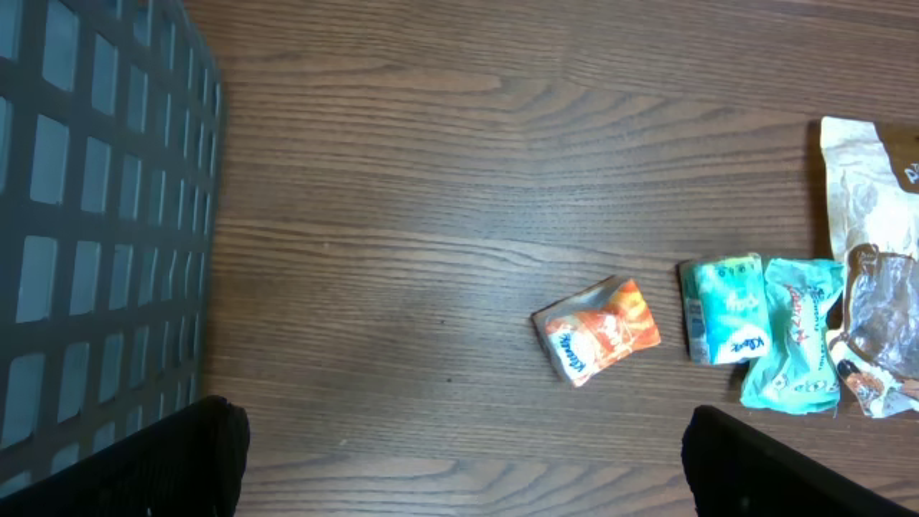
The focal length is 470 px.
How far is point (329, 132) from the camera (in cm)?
33.5
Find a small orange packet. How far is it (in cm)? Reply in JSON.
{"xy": [595, 328], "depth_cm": 31.4}
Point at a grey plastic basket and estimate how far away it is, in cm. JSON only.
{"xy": [112, 115], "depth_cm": 17.4}
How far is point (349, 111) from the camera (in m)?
0.34
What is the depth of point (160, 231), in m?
0.23
